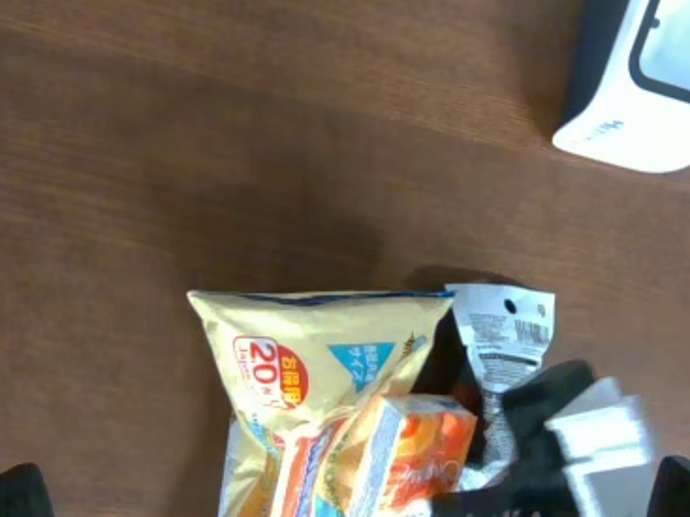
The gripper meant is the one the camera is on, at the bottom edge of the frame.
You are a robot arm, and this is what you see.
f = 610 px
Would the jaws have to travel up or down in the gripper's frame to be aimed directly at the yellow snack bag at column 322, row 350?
Down.
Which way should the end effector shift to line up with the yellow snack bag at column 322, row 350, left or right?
Left.
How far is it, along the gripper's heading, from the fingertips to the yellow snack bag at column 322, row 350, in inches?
6.7 in.
